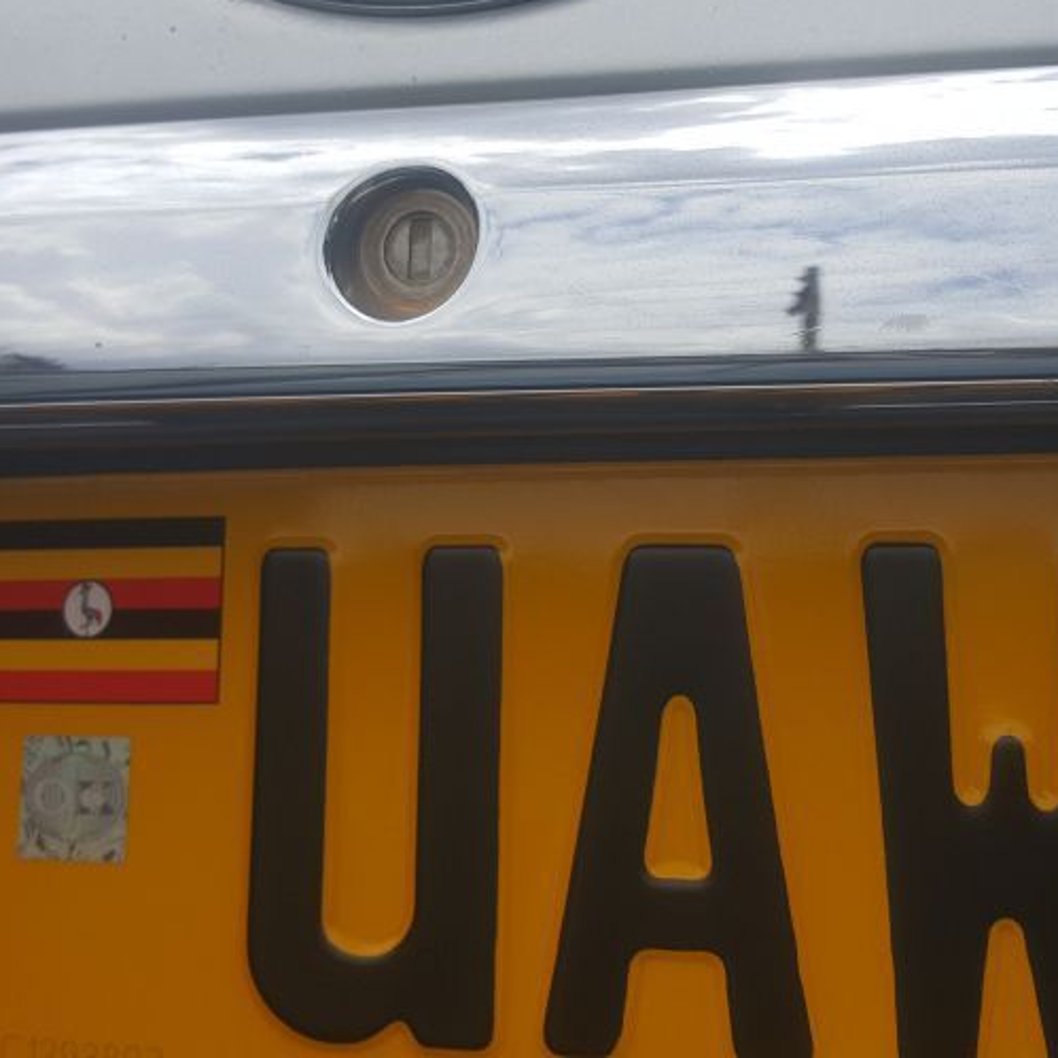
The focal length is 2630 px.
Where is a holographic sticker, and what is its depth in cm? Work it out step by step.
Position in the image: (75, 798)
Edge pixels: (71, 859), (81, 736)
Size in pixels = √((81 − 71)² + (859 − 736)²) = 123 px
Physical size ≈ 2.0 cm
Distance = focal length × physical size / size in pixels = 2630 × 2.0 / 123 = 42.8 cm
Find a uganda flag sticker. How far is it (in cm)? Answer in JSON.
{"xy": [92, 611], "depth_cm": 42.9}
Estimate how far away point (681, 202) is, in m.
0.395
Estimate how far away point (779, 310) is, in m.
0.385
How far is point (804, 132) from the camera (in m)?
0.396
